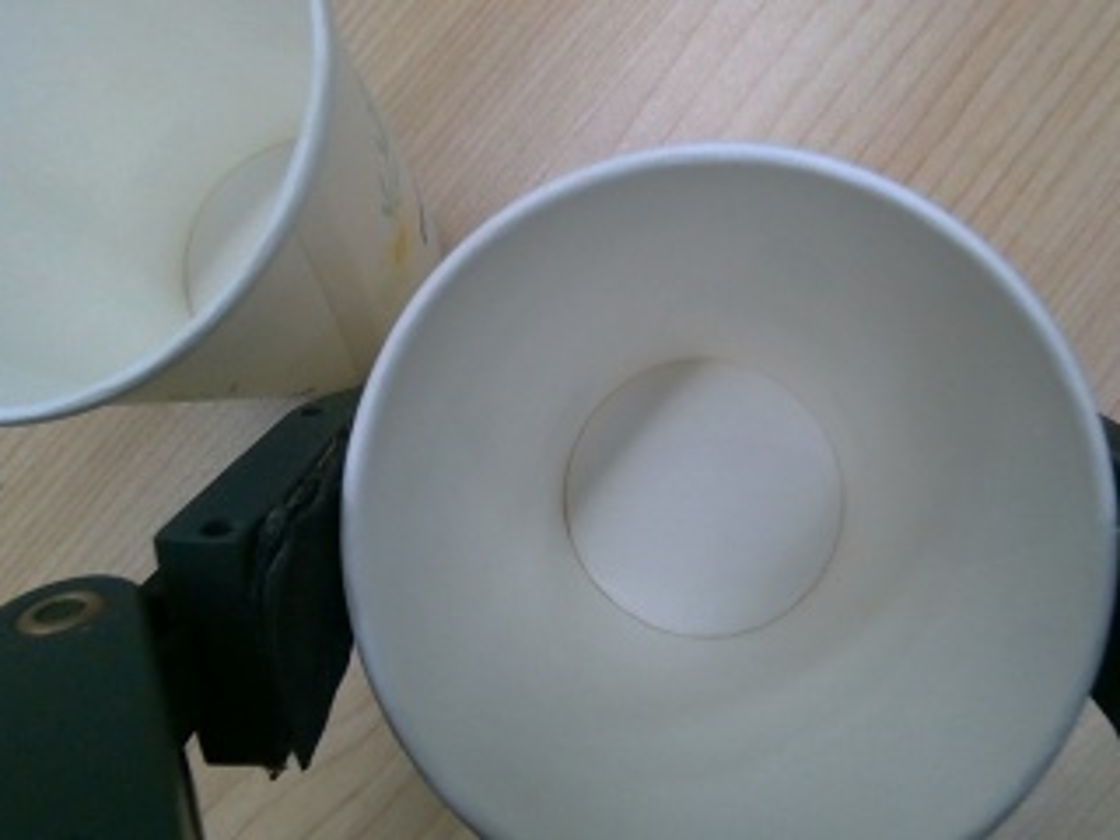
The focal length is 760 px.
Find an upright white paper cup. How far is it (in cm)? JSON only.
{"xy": [722, 526], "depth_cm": 14.0}
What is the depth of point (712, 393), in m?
0.141
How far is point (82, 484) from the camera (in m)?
0.158
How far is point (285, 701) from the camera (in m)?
0.070
